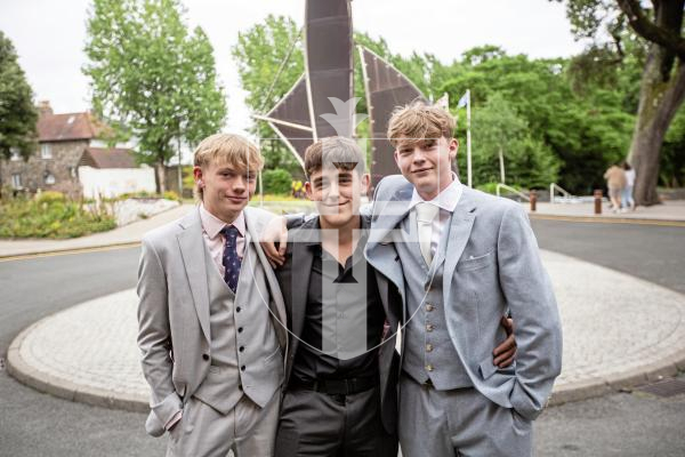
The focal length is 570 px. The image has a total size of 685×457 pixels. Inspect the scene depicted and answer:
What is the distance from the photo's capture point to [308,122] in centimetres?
688

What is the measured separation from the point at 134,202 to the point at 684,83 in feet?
70.0

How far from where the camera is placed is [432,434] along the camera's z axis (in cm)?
219

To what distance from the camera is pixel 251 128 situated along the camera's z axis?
2.40m

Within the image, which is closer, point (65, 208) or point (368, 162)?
point (368, 162)

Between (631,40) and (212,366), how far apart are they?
3081 centimetres

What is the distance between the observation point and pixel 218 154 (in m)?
2.23

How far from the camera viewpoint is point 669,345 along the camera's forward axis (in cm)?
553

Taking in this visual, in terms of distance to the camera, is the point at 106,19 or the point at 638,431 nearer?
the point at 638,431

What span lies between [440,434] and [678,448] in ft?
8.06

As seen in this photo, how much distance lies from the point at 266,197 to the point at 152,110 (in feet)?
72.2

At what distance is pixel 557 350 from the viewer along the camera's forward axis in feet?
6.72

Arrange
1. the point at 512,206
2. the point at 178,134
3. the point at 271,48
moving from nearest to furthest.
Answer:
1. the point at 512,206
2. the point at 271,48
3. the point at 178,134

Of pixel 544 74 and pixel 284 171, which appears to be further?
pixel 544 74

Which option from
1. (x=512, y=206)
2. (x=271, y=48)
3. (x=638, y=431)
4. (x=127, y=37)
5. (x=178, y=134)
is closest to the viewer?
(x=512, y=206)

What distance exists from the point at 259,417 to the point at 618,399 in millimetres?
3408

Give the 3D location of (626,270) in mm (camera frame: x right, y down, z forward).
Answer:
(4987, 732, 9961)

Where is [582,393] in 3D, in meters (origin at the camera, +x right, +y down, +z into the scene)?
(1.95, 1.34, 4.60)

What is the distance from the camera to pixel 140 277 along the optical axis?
7.70 ft

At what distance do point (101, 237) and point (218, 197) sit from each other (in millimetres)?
18494

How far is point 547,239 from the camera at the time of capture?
1473 centimetres

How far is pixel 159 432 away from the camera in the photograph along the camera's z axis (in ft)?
7.74

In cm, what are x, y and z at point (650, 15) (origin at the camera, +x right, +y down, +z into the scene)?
(1241, -859, 2286)
